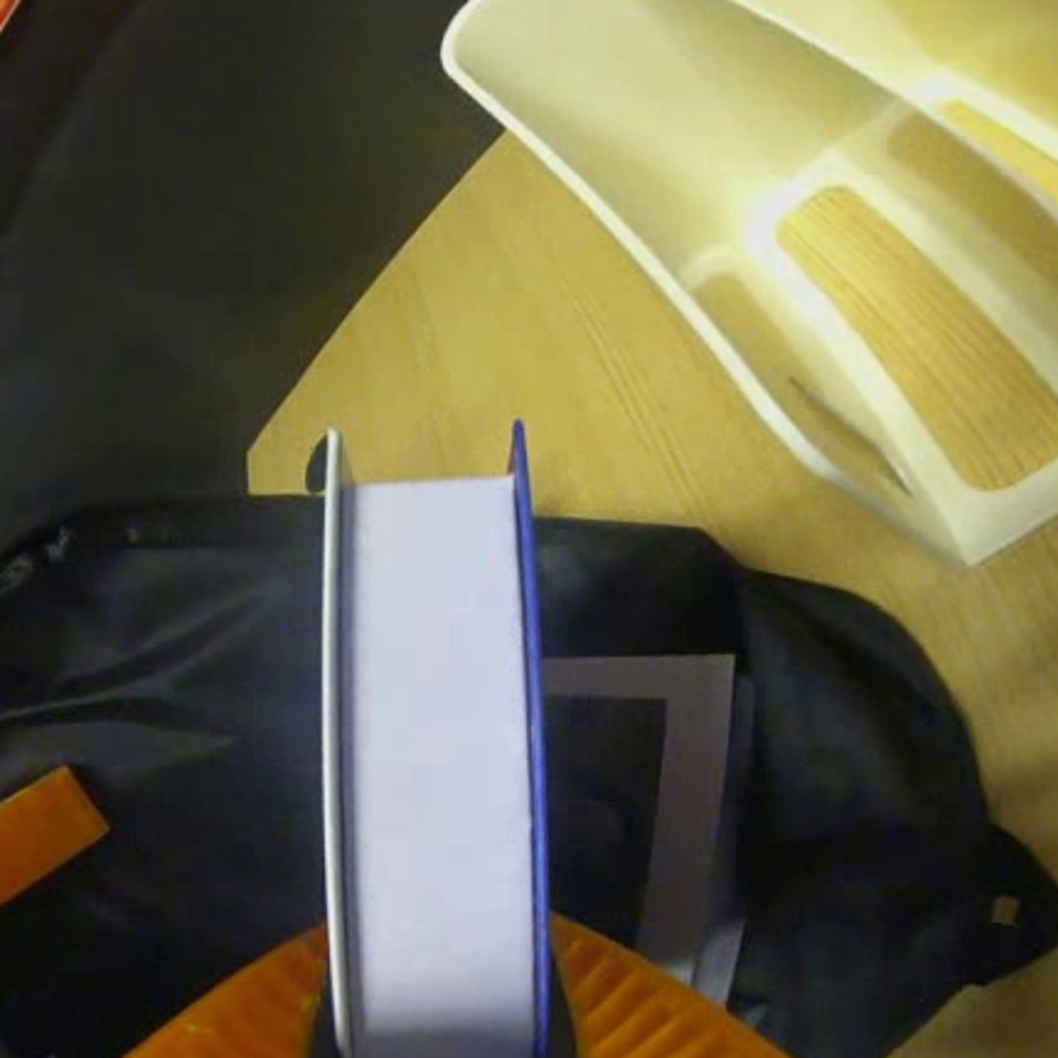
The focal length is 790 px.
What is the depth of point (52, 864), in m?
0.18
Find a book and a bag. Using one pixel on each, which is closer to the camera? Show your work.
Book: at (436, 810), depth ≈ 11.7 cm
Bag: at (166, 736), depth ≈ 20.5 cm
Depths: 11.7 < 20.5
Answer: book
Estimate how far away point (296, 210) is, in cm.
51.3
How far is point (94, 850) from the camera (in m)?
0.20
